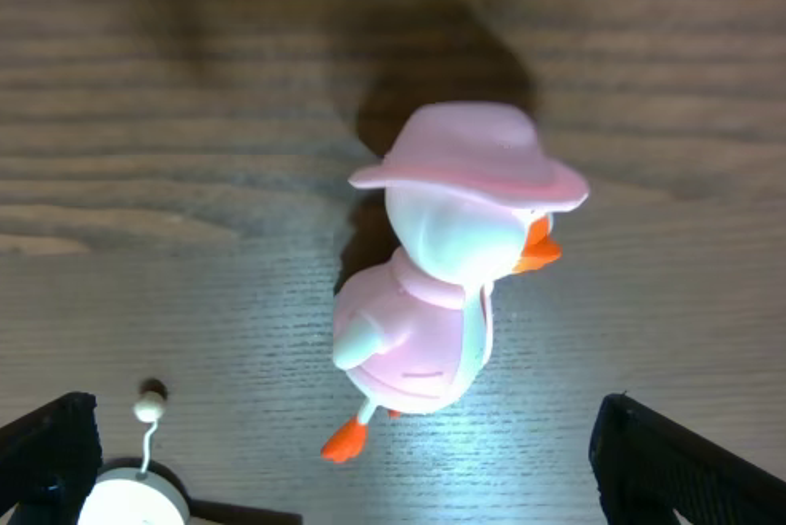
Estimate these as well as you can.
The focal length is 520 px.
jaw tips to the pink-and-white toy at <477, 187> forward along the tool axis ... 5.1 cm
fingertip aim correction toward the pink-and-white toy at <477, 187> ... right by 3.6 cm / up by 2.7 cm
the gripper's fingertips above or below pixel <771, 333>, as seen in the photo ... below
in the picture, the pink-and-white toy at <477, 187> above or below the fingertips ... above
